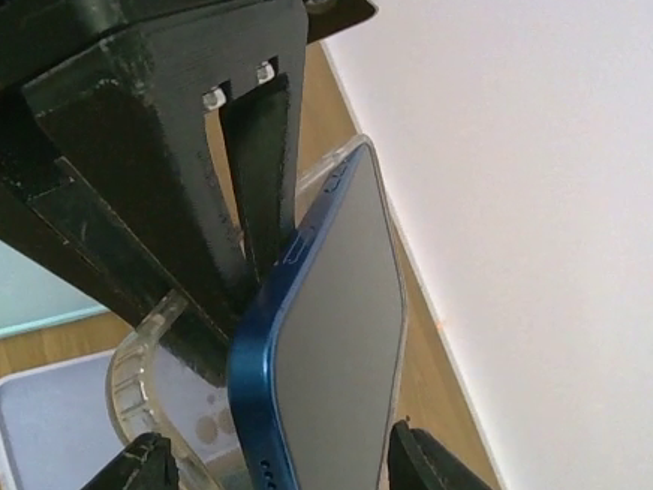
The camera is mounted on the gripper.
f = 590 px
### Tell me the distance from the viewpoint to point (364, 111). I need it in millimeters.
about 622 millimeters

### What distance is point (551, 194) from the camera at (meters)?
about 0.51 meters

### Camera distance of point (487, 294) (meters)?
about 0.55 meters

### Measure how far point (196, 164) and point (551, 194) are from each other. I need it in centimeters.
about 47 centimeters

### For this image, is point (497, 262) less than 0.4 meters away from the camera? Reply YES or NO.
NO

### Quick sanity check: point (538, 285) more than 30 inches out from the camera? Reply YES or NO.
NO

